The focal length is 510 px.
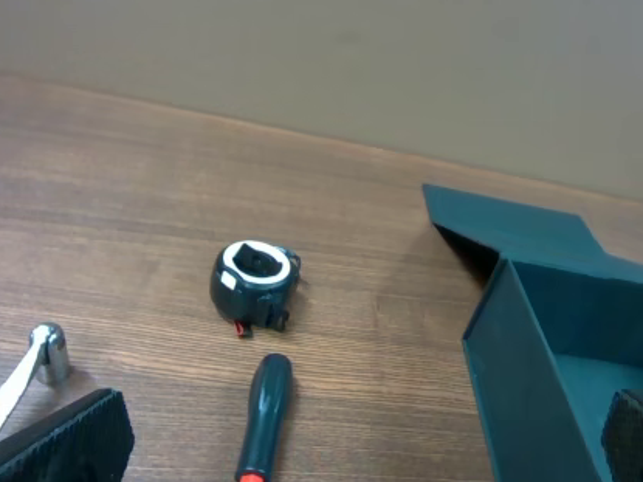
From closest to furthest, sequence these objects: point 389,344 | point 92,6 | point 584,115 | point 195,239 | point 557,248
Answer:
1. point 389,344
2. point 195,239
3. point 557,248
4. point 92,6
5. point 584,115

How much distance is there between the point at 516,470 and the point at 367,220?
0.267m

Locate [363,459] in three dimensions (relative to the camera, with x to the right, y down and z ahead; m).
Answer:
(0.024, 0.121, 0.278)

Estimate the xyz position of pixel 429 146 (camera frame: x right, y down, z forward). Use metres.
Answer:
(0.138, -0.120, 0.626)

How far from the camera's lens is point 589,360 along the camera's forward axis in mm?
370

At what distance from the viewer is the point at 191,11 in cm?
54.5

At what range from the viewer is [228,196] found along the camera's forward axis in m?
0.470

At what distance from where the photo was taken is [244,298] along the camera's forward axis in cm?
32.6

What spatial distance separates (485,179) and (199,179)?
0.345 meters

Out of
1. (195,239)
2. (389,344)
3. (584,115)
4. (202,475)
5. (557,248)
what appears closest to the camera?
(202,475)

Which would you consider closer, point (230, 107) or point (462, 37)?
point (462, 37)

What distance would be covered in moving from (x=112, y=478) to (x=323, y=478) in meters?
0.194

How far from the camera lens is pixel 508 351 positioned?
0.301 metres

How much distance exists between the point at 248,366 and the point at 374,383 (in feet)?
0.261

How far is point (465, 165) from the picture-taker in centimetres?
63.6

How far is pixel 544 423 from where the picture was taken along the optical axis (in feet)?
0.816

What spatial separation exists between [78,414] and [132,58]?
0.567 metres

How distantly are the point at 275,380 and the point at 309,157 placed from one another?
1.073ft

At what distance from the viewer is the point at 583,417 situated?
32.5 centimetres

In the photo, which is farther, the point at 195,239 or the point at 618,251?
the point at 618,251

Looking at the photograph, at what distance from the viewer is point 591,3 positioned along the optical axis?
52.2 centimetres

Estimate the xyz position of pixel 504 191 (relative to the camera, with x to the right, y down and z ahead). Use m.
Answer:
(0.223, -0.061, 0.595)
